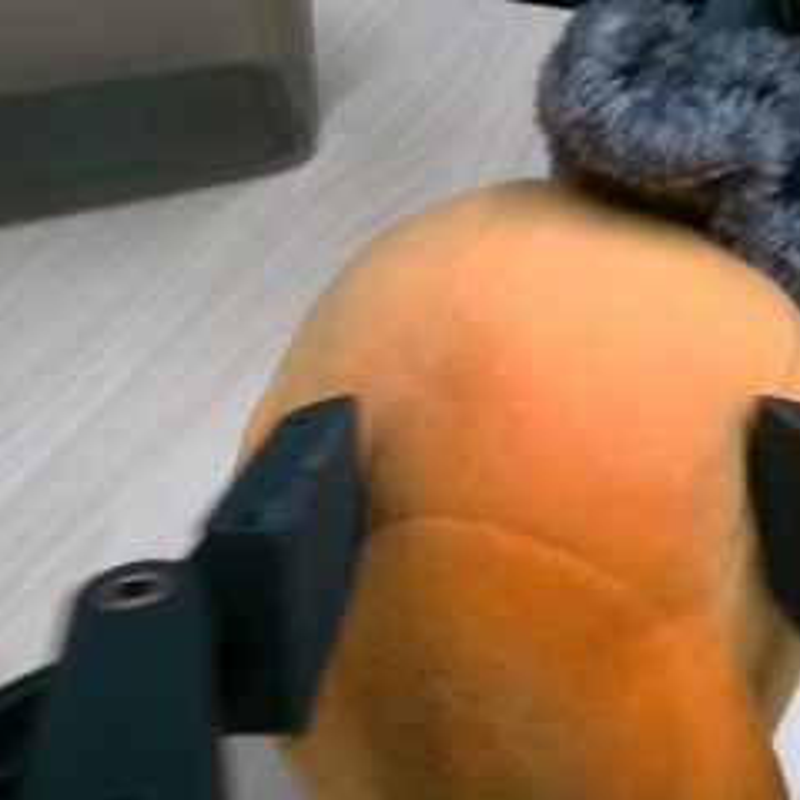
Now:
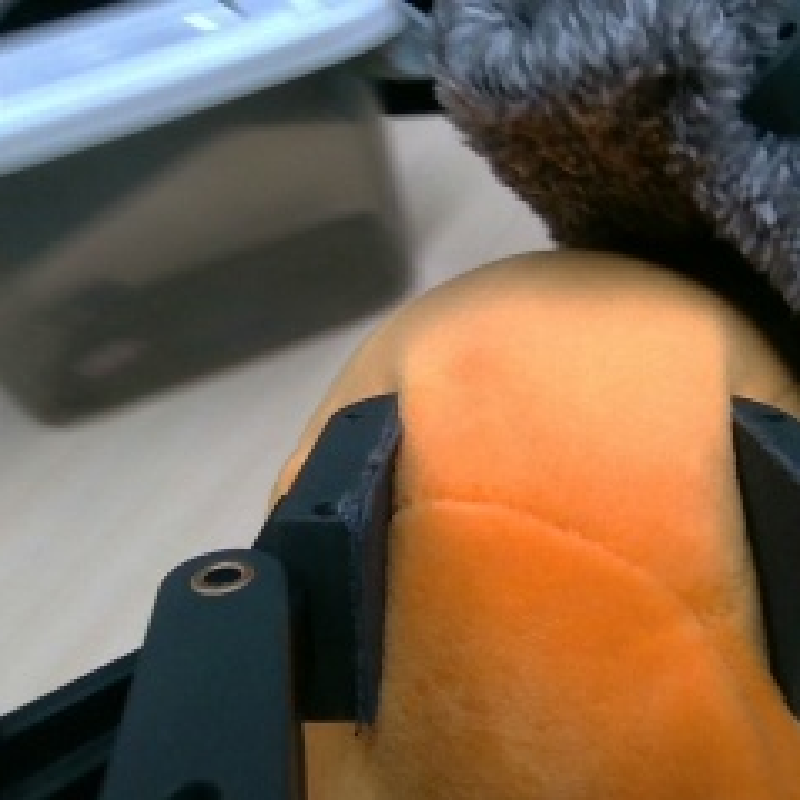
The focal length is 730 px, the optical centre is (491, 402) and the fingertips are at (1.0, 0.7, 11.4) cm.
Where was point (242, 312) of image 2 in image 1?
[113, 149]
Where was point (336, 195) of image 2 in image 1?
[231, 39]
